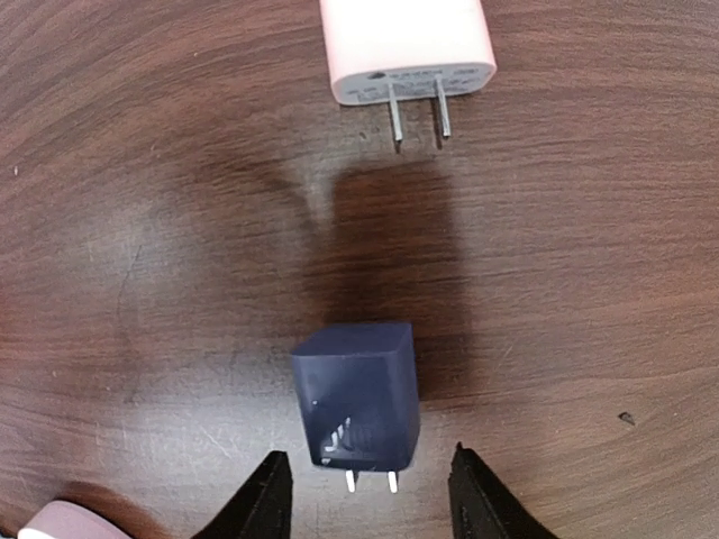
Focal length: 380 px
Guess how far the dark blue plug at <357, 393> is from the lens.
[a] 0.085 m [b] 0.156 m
[a] 0.085 m
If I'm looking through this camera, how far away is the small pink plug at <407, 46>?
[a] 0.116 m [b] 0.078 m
[b] 0.078 m
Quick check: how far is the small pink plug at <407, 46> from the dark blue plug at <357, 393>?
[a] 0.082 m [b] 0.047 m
[a] 0.082 m
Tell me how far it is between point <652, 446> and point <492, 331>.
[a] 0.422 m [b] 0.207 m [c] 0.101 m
[c] 0.101 m
